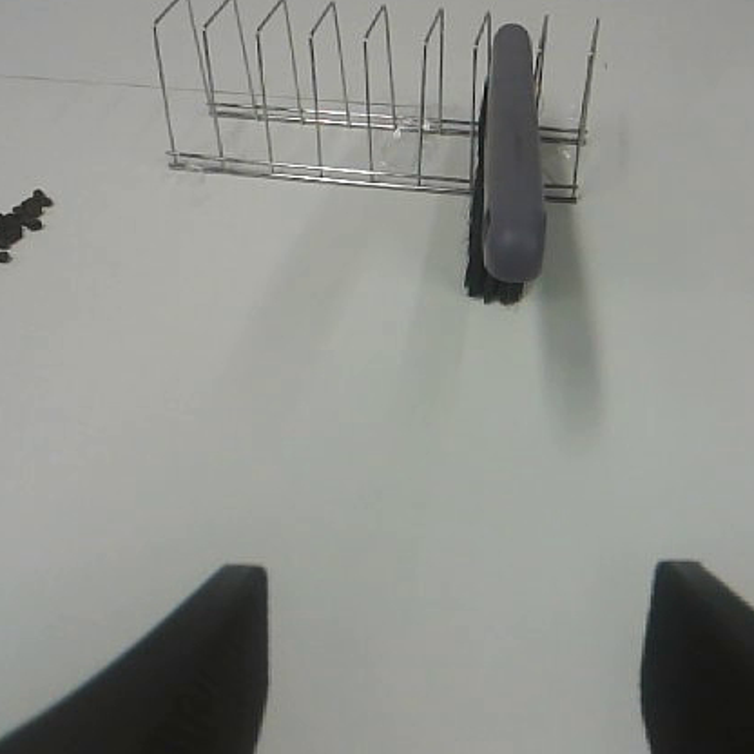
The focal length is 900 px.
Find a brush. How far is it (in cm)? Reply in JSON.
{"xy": [512, 162], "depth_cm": 42.6}
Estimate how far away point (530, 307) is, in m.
0.555
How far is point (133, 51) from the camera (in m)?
0.785
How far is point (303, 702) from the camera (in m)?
0.373
